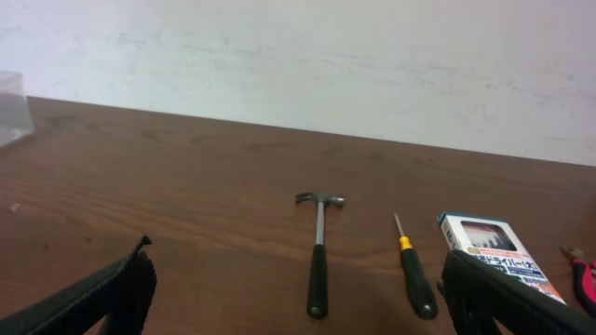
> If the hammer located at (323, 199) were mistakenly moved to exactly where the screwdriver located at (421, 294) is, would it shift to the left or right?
right
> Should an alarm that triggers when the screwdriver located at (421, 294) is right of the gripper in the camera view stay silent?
no
